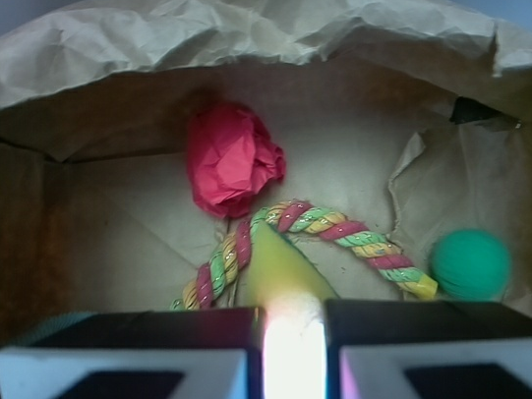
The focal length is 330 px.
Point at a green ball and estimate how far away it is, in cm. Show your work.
Location: (470, 262)
Opposite edges: (429, 265), (510, 265)
Apparent size = 510 - 429 = 81 px
Physical size ≈ 4.2 cm
Depth = focal length · physical size / apparent size = 330 · 4.2 / 81 = 17.1 cm
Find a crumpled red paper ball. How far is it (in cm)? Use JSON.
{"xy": [231, 158], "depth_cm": 14.7}
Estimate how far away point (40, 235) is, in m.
0.17
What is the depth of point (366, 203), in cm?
20.1
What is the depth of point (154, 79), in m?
0.15
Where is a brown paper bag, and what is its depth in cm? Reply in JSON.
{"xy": [277, 24], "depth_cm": 10.3}
